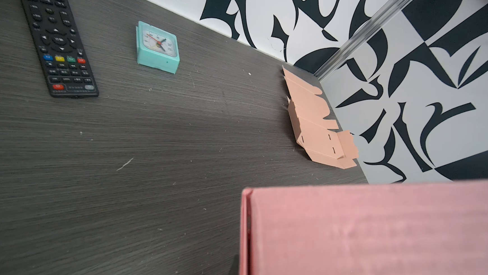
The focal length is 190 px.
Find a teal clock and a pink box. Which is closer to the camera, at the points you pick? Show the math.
Teal clock: at (157, 42), depth ≈ 30.5 cm
Pink box: at (361, 259), depth ≈ 5.1 cm
Comparison: 5.1 < 30.5
Answer: pink box
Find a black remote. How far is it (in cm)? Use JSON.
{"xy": [65, 63], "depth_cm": 22.6}
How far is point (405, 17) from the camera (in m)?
0.595
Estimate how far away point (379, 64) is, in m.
0.651
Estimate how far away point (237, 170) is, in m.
0.329
